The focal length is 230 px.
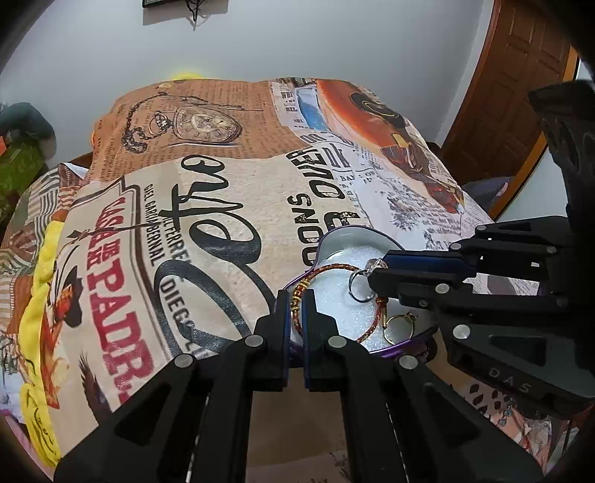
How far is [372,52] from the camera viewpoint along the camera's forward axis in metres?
0.99

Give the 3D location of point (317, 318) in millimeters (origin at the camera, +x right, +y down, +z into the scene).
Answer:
(8, 34, 95)

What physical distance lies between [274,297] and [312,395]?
3.02 inches

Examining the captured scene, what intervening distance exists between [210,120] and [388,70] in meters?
1.41

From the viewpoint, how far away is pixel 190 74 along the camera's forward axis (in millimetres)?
835

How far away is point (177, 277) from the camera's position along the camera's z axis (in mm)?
148

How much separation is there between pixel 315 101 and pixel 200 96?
0.932ft

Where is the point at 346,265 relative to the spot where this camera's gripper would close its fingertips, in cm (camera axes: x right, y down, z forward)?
(3.1, -1.8, 1.5)

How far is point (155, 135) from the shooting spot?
0.969 feet

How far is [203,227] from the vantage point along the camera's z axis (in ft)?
0.57

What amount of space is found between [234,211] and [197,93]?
425 millimetres

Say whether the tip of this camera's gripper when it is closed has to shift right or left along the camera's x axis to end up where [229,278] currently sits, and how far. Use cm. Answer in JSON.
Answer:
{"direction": "left", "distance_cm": 5.0}

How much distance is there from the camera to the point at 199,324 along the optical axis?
0.14 m

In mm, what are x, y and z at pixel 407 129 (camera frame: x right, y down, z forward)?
(285, -288, 497)

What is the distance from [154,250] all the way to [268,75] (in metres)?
1.23

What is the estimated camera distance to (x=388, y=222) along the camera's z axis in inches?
8.57

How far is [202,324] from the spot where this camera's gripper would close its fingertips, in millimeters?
71

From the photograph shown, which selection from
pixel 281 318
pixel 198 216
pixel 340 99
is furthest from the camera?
pixel 340 99

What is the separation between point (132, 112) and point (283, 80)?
1.424ft

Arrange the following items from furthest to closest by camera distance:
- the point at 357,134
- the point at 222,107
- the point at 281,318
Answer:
the point at 357,134 > the point at 222,107 > the point at 281,318

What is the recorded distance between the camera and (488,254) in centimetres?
9.7

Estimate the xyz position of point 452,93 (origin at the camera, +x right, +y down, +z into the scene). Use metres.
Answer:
(1.339, -1.271, 1.347)

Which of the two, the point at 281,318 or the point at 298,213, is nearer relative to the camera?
the point at 281,318

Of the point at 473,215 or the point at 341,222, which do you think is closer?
the point at 341,222

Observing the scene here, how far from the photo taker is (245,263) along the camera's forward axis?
0.554 feet

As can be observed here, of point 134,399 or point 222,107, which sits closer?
point 134,399

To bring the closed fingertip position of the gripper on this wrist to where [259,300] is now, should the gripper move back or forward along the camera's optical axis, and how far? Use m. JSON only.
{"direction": "forward", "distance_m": 0.029}
